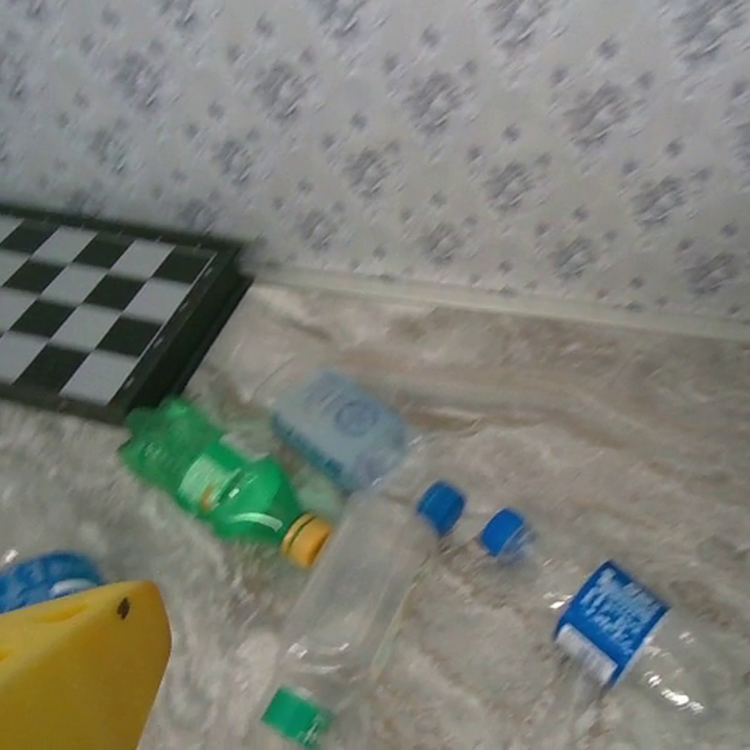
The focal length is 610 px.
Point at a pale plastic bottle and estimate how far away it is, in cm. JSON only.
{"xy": [342, 617], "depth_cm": 32.7}
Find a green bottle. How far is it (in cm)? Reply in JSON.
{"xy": [175, 449], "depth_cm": 39.1}
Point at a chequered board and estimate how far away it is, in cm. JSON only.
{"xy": [72, 311], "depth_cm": 48.9}
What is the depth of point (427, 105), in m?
0.439
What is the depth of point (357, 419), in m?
0.401
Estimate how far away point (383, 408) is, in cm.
41.2
